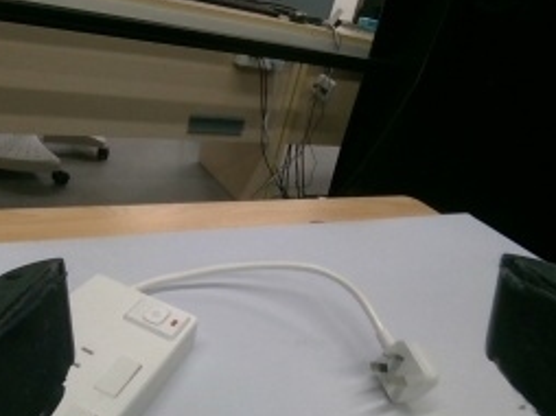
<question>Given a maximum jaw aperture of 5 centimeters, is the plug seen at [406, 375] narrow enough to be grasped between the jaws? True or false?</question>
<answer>True</answer>
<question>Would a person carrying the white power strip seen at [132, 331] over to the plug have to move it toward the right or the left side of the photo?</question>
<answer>Right</answer>
